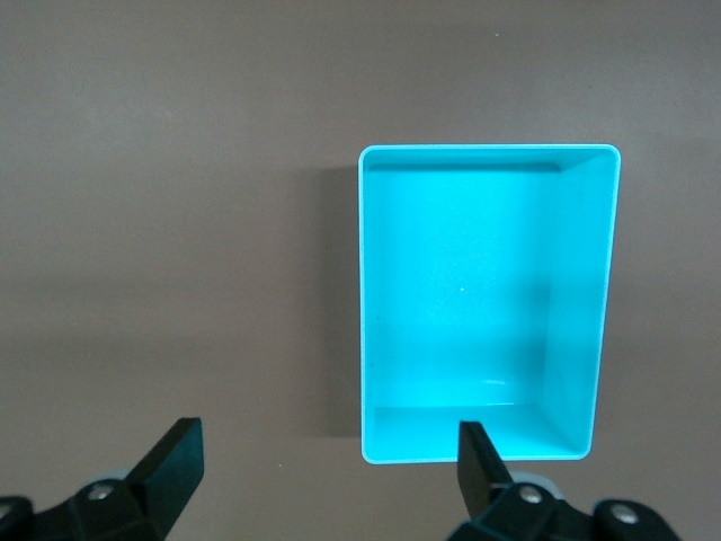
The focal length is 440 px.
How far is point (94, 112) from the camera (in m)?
0.474
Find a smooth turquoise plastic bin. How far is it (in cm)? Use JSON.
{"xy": [487, 239], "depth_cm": 50.4}
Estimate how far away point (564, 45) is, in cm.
46.8
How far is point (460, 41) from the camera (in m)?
0.466
